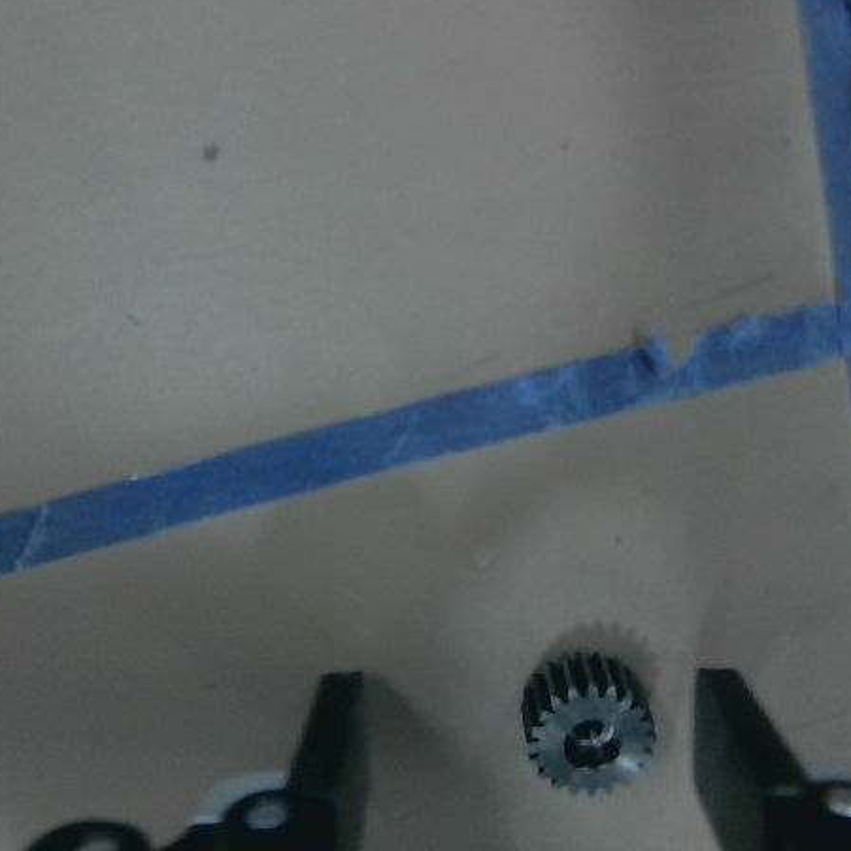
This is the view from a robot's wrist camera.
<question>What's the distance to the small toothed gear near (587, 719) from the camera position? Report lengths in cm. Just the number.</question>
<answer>14.8</answer>
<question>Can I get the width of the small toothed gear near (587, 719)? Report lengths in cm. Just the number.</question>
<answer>2.1</answer>
